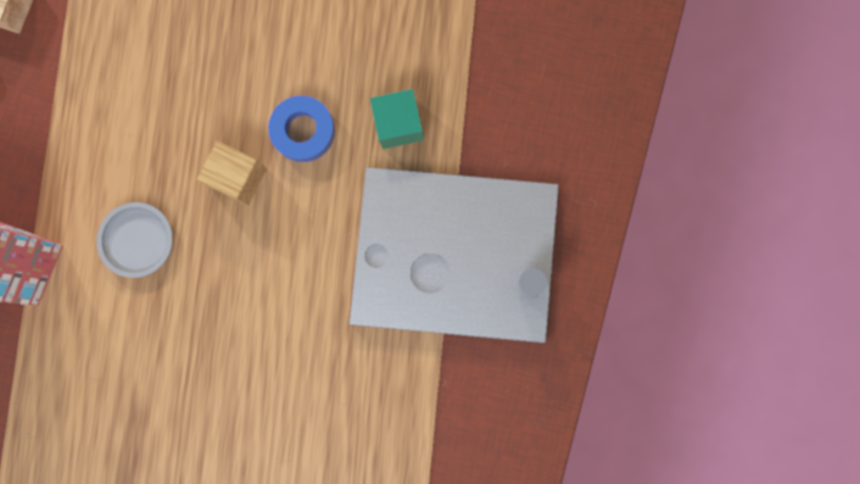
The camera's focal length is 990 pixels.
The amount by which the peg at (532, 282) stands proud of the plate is 5.2 cm.
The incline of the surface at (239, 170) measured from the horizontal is 0°.
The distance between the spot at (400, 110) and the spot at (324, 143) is 8.5 cm.
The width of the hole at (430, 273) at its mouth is 4.0 cm.
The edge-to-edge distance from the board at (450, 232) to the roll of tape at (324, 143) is 4.5 cm.
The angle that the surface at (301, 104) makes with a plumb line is 90°.
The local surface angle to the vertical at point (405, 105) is 90°.
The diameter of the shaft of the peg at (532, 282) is 2.6 cm.
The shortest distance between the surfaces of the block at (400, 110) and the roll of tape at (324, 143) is 4.3 cm.
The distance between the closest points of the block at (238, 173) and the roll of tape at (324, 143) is 2.0 cm.
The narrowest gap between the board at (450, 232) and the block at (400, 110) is 2.2 cm.
